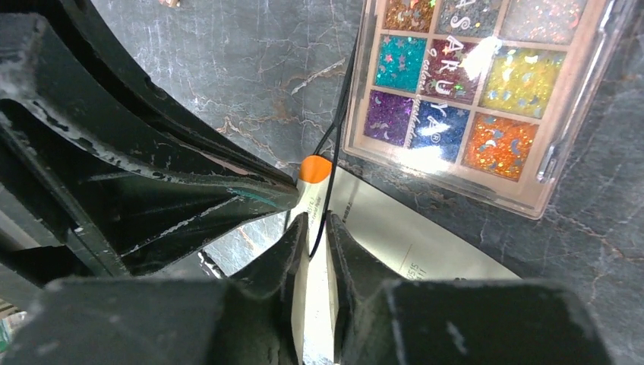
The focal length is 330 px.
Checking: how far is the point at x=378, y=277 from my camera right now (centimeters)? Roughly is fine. 8 centimeters
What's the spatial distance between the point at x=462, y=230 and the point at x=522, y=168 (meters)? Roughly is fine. 0.03 meters
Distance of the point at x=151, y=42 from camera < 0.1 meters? nope
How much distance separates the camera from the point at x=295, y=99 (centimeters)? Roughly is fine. 16 centimeters
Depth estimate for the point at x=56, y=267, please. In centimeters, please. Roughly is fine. 10 centimeters
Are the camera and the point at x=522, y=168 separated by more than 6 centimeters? yep
